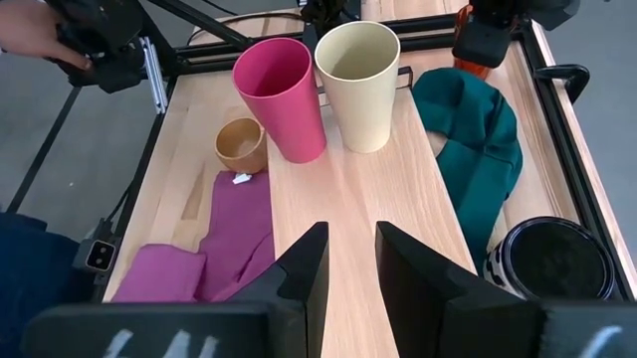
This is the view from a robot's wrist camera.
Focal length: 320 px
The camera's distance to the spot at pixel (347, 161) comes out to 15 in.
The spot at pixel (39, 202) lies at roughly 69 in from the camera.
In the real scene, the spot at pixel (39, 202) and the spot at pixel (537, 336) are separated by 93 in, point to point.
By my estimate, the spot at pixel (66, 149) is 75 in from the camera.
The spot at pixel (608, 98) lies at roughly 58 in from the camera.
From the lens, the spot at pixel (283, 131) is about 13 in away.
